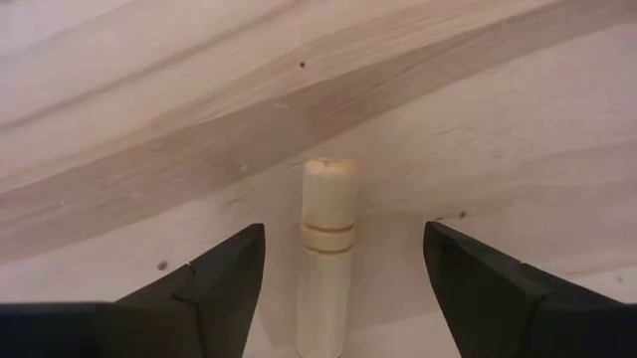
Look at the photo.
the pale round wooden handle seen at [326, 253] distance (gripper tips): 11 millimetres
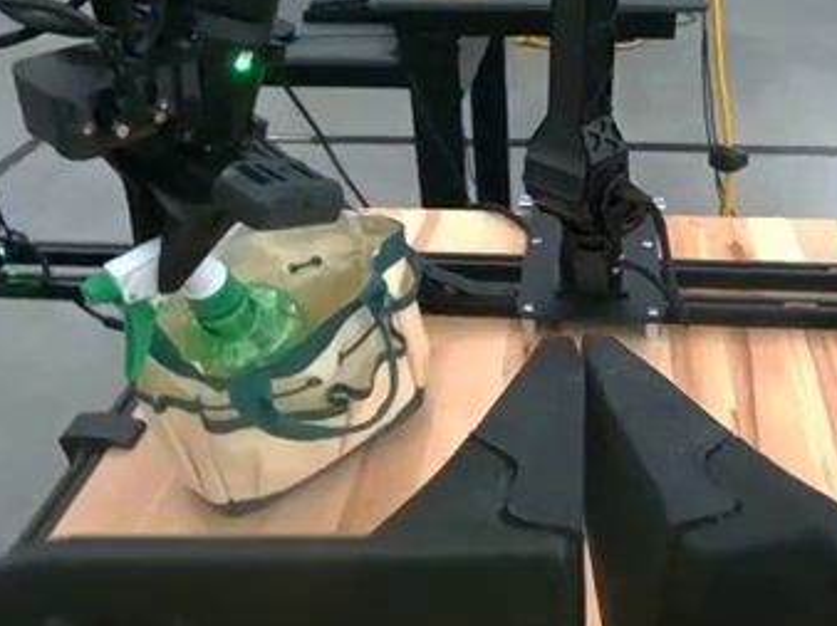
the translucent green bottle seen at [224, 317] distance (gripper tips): 415 millimetres
